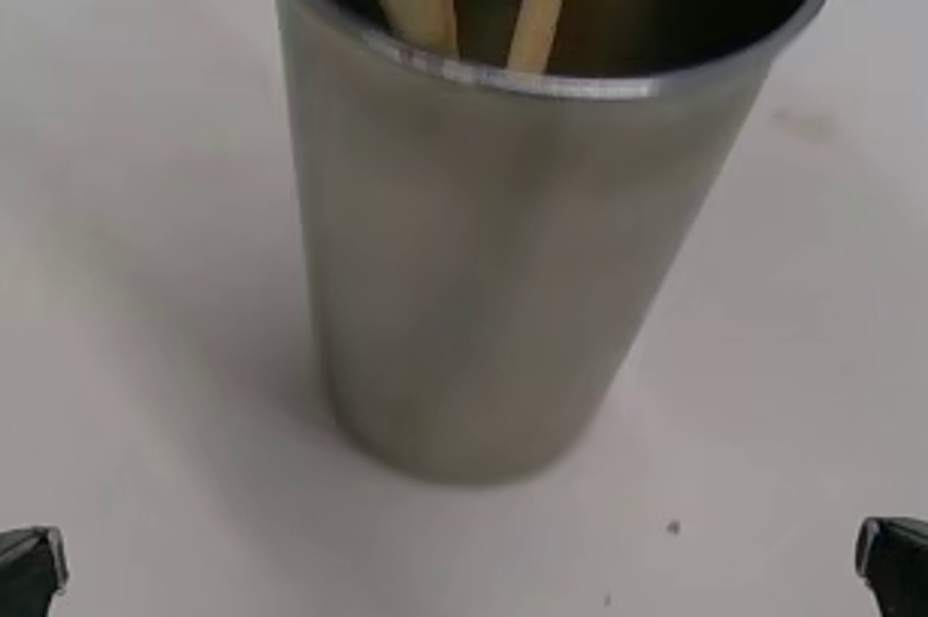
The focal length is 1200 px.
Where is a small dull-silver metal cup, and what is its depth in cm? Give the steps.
Pixel: (497, 216)
Opposite edges: (295, 143), (764, 71)
Span in pixels = √((764 − 295)² + (143 − 71)²) = 474 px
Physical span ≈ 6.1 cm
Distance from the camera = focal length × physical span ÷ span in pixels = 1200 × 6.1 ÷ 474 = 15.4 cm
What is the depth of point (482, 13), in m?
0.18
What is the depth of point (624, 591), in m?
0.20
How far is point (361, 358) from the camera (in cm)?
18.9
